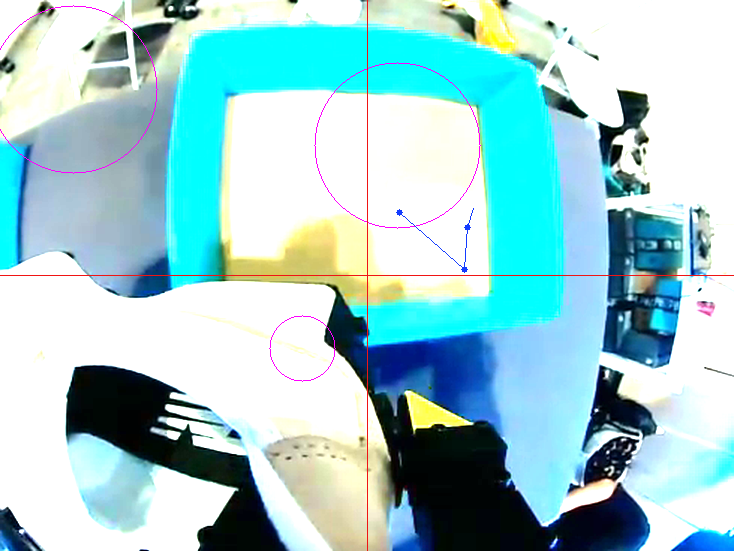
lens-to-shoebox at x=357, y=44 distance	0.258 m
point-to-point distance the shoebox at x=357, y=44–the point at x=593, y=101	1.224 m
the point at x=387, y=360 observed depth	0.411 m
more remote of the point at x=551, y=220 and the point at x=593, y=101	the point at x=593, y=101
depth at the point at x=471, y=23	1.215 m
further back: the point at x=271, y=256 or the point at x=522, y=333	the point at x=522, y=333
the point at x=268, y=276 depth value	0.368 m
